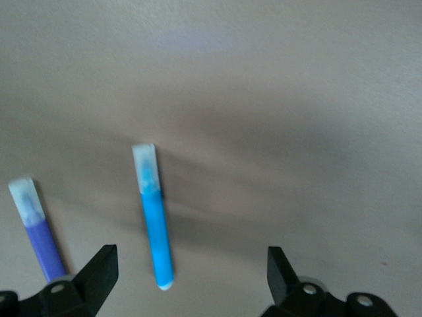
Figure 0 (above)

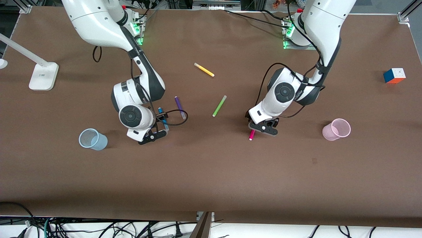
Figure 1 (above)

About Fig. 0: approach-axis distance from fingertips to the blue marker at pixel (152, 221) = 38mm
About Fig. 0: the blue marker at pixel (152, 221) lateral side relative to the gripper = left
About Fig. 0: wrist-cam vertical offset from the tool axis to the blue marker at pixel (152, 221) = 7mm up
